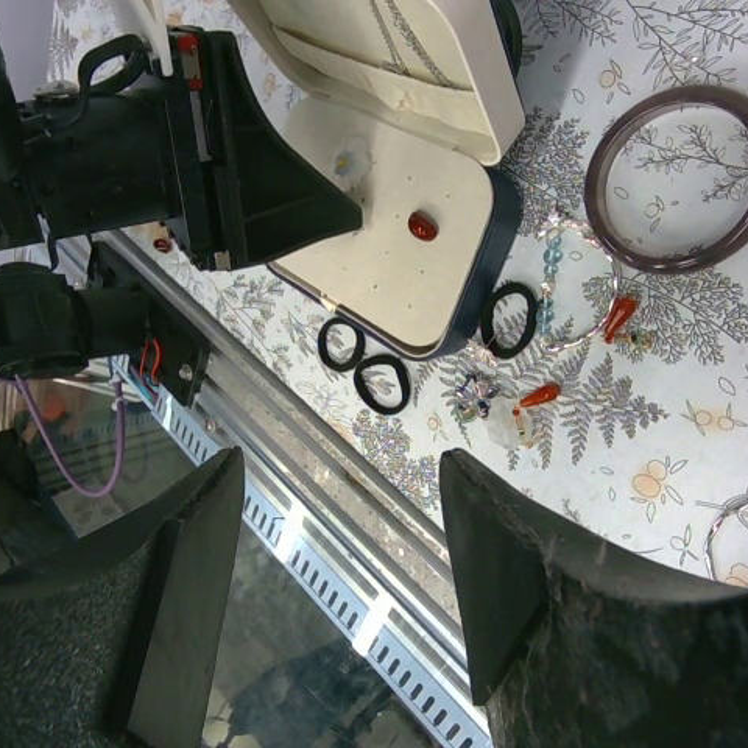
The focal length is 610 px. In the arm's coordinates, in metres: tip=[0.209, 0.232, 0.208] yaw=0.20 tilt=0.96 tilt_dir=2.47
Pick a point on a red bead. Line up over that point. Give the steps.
Red bead: at (424, 226)
Spot straight below the gripper: (624, 360)
Offset right in the image ≈ -0.090 m
Offset up in the image ≈ 0.064 m
Image right, in the arm's axes = (cos(yaw), sin(yaw)) = (cos(0.20), sin(0.20)) = (0.980, 0.199)
Image up, in the arm's axes = (-sin(yaw), cos(yaw)) = (-0.199, 0.980)
Move = offset right · image right + offset up · image up = -0.090 · (0.980, 0.199) + 0.064 · (-0.199, 0.980) = (-0.101, 0.045) m
New position = tip + move = (0.209, 0.232) + (-0.101, 0.045) = (0.108, 0.277) m
Distance to move = √((-0.101)² + 0.045²) = 0.111 m
Lined up already (within 0.02 m)? 0.111 ≥ 0.02, so no
